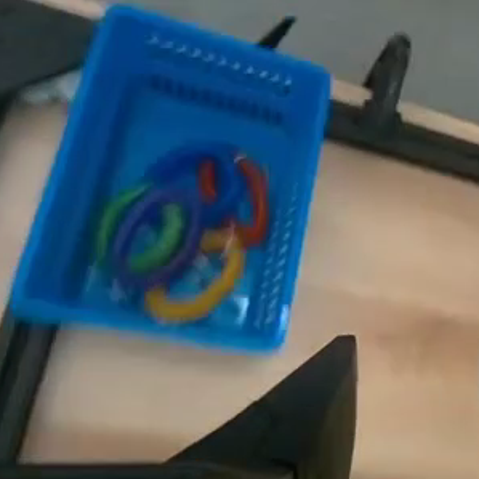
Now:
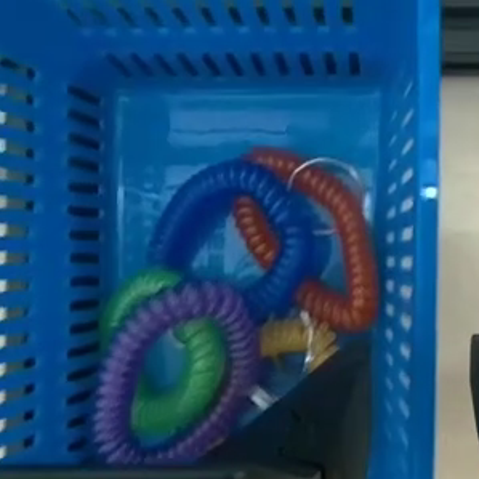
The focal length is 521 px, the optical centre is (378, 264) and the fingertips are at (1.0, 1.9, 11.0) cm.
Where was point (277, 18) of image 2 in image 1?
[253, 84]
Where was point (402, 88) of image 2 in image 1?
[300, 139]
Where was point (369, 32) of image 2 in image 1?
[292, 105]
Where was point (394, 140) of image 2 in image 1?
[290, 161]
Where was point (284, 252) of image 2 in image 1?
[223, 195]
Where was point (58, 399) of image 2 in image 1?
[70, 244]
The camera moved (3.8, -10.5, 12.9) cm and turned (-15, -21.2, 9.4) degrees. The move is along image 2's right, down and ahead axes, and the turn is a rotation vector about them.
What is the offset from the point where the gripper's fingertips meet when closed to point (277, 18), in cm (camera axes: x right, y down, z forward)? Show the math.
In image 1: (253, 84)
Lens distortion: small
With the camera's turn undone = (253, 84) rotated by (15, 21.2, -9.4) degrees = (403, -69)
Parallax in x = 403 - 277 = 126 px
Pixels from centre = 403 - 378 = 25 px
Depth = (focal length · move right - pixels from centre · move ahead) / parallax = (521 · 3.8 - 25 · 12.9) / 126 = (1979.8 - 322.5) / 126 = 1657.3 / 126 = 13.2 cm
Right of the camera = (x - centre x) · depth / focal length = (277 - 378) · 13.2 / 521 = -2.6 cm
Down from the camera = (y - centre y) · depth / focal length = (18 - 264) · 13.2 / 521 = -6.2 cm
Offset = (right, down, depth) - fingertips = (-2.6, -6.2, 13.2) - (1.0, 1.9, 11.0) = (-3.6, -8.1, 2.2) cm
Between the fingers? no
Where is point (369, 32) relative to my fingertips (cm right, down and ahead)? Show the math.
In image 1: (292, 105)
Lens distortion: small
With the camera's turn undone = (292, 105) rotated by (15, 21.2, -9.4) degrees = (448, -59)
Parallax in y = -59 - 32 = -91 px
Pixels from centre = -59 - 264 = -323 px
Depth = (focal length · move down - pixels from centre · move ahead) / parallax = (521 · (-10.5) - (-323) · 12.9) / (-91) = (-5470.5 - (-4166.7)) / (-91) = -1303.8 / (-91) = 14.3 cm
Right of the camera = (x - centre x) · depth / focal length = (369 - 378) · 14.3 / 521 = -0.2 cm
Down from the camera = (y - centre y) · depth / focal length = (32 - 264) · 14.3 / 521 = -6.4 cm
Offset = (right, down, depth) - fingertips = (-0.2, -6.4, 14.3) - (1.0, 1.9, 11.0) = (-1.2, -8.3, 3.3) cm
Between the fingers? no
